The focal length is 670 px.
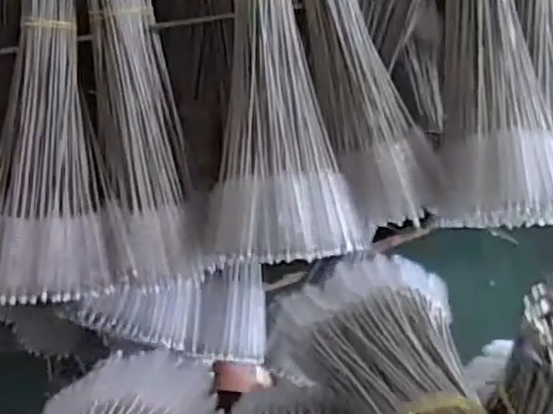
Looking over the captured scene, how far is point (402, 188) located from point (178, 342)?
23.7cm

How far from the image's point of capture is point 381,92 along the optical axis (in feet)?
1.609

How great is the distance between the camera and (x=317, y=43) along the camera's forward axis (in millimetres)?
497

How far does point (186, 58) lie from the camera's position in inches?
21.26

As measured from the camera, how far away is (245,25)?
0.486 metres

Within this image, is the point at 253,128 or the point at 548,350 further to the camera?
the point at 253,128

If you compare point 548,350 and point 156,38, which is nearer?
point 548,350

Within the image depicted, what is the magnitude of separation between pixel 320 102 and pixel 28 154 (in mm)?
211

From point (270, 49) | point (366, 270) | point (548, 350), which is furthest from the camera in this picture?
point (270, 49)

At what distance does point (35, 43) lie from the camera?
47.5 cm

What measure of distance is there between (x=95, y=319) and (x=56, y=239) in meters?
0.113

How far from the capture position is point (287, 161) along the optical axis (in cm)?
46.3

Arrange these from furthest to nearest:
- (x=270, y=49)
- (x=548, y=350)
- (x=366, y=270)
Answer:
(x=270, y=49), (x=366, y=270), (x=548, y=350)

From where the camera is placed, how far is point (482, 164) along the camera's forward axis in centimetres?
45.7

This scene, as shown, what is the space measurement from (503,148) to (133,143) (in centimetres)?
25.7

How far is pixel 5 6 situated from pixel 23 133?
102 millimetres

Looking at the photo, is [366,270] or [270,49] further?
[270,49]

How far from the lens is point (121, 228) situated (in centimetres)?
47.6

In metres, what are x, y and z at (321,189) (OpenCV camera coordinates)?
(0.031, -0.012, 0.463)

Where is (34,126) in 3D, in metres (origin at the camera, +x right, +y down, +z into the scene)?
(-0.169, -0.056, 0.473)

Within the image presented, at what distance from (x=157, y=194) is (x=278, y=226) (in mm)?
92

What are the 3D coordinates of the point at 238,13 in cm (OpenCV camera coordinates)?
(-2.7, -14.1, 48.7)

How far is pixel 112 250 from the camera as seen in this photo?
0.472m
